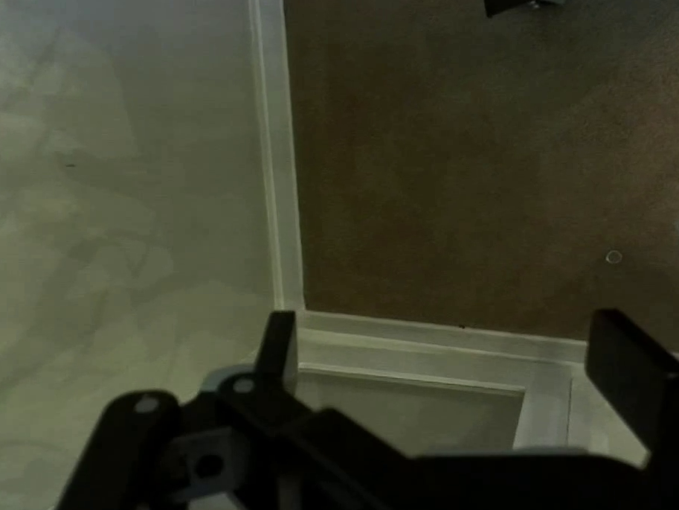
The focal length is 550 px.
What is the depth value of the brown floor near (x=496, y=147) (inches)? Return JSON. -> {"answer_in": 34.1}
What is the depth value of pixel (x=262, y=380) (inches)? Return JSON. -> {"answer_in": 4.6}
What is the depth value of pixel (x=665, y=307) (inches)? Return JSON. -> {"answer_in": 32.3}
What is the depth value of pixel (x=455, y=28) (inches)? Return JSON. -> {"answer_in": 33.4}
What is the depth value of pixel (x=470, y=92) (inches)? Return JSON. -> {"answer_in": 34.0}
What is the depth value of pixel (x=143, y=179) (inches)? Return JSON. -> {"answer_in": 27.7}
